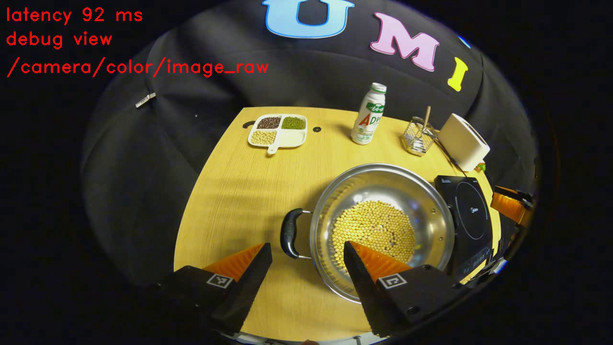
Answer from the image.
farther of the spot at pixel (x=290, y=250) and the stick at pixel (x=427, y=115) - The stick at pixel (x=427, y=115).
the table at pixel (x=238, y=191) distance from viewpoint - 30 cm.
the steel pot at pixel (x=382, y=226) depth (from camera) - 26 cm.
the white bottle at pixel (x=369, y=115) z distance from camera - 34 cm.
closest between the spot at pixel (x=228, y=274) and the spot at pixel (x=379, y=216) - The spot at pixel (x=228, y=274).
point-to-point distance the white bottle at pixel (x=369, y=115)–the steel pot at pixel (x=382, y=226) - 29 cm.
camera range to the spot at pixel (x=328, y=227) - 26 cm.
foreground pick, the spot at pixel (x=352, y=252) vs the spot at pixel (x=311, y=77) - The spot at pixel (x=352, y=252).
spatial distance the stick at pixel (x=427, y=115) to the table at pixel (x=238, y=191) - 62 cm.
